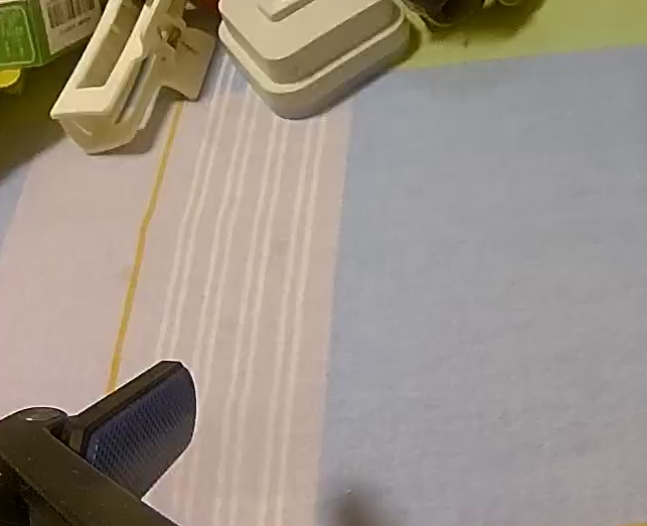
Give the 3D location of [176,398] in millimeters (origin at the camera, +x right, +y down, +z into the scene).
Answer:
(-25, 23, 126)

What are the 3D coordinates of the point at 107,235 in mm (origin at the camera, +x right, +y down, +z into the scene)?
(-83, -9, 282)

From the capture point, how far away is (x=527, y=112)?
257mm

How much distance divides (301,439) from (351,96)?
0.133 m

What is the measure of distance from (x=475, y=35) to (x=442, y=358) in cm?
13.4

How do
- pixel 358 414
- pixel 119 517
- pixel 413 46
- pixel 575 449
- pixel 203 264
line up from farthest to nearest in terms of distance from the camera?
pixel 413 46, pixel 203 264, pixel 358 414, pixel 575 449, pixel 119 517

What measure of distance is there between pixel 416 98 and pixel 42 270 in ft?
0.523

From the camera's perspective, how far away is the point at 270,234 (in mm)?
262

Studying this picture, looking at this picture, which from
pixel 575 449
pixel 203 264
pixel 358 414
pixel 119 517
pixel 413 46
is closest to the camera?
pixel 119 517

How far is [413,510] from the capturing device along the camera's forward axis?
0.661 ft

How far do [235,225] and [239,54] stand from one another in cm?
7.2

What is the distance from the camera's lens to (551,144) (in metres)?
0.248

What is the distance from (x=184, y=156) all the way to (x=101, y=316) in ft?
0.234

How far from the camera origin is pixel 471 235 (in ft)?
0.783

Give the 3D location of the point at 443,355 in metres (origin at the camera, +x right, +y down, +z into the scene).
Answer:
(0.035, 0.028, 0.222)

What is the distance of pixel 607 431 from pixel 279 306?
4.32 inches

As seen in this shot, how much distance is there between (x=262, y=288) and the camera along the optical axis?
0.251 m

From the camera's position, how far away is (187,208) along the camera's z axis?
0.278m

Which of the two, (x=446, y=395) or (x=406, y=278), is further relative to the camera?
(x=406, y=278)

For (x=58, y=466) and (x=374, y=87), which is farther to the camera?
(x=374, y=87)

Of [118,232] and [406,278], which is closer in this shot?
[406,278]

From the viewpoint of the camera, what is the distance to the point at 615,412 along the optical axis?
0.198 m

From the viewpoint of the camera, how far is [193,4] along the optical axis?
1.050 feet
